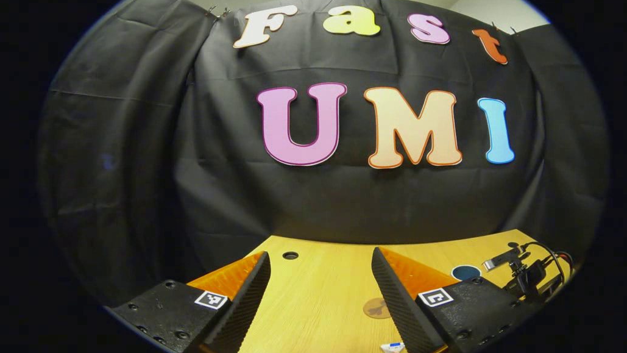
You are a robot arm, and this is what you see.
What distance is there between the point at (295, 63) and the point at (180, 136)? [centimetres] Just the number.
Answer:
57.0
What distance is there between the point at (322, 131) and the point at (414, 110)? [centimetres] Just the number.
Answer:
32.2
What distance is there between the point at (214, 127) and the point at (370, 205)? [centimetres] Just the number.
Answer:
67.7
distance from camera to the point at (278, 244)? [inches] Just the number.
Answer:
27.2
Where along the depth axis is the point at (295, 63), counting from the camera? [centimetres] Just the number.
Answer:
58.5
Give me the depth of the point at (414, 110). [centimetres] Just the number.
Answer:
54.7
